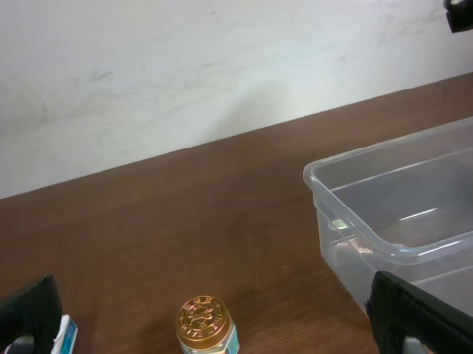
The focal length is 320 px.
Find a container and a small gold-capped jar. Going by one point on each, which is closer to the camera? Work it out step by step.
Container: pixel (426, 217), depth: about 34.4 cm
Small gold-capped jar: pixel (207, 332), depth: about 21.6 cm
Compare the depths: 21.6 < 34.4
Closer: small gold-capped jar
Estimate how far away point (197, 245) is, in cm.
37.7
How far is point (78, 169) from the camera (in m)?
0.60
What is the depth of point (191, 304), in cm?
23.8
